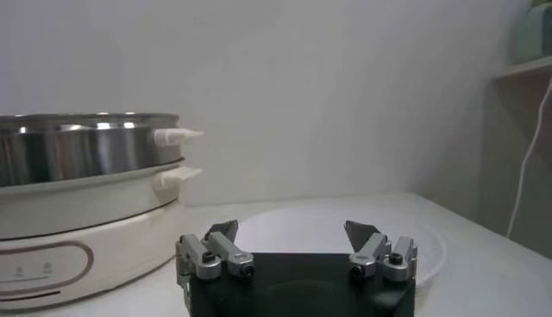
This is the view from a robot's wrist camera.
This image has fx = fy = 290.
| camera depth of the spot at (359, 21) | 27.3 inches |
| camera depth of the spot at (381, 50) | 27.7 inches |
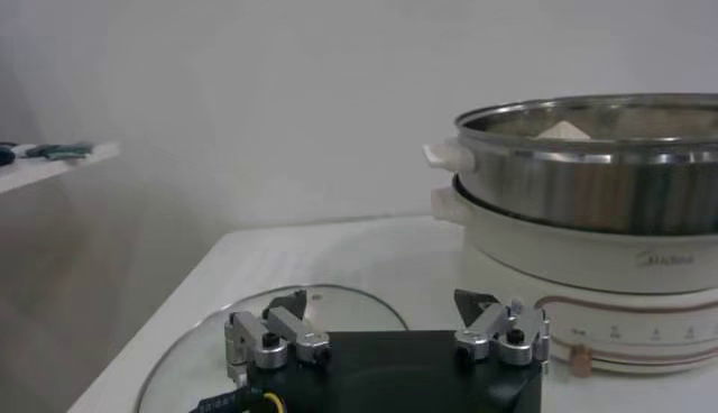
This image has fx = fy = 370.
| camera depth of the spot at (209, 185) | 29.2 inches |
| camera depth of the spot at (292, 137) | 27.5 inches |
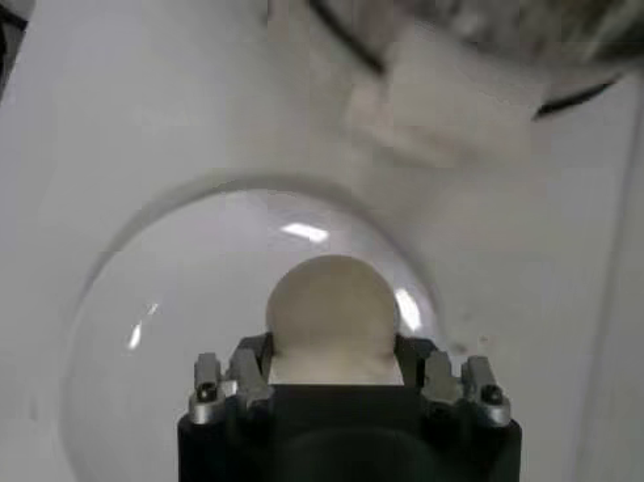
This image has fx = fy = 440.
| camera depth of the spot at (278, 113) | 16.1 inches |
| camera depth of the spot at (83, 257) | 13.8 inches |
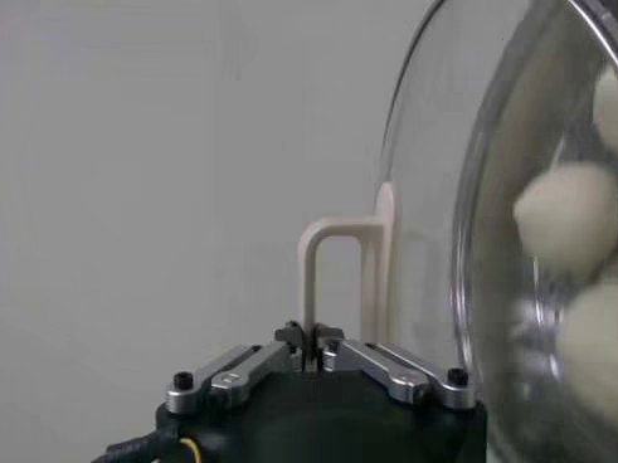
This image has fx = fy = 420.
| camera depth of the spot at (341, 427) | 5.3 inches |
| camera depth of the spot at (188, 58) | 20.3 inches |
